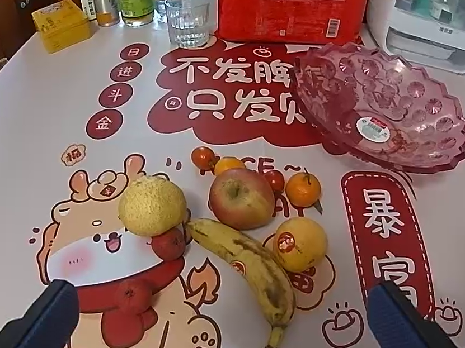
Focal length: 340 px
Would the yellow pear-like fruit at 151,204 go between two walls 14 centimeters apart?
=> yes
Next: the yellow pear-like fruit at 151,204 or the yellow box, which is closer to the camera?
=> The yellow pear-like fruit sits closer.
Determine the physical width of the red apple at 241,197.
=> I'd estimate 6.6 centimeters.
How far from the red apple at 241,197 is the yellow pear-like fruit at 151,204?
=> ~8.7 centimeters
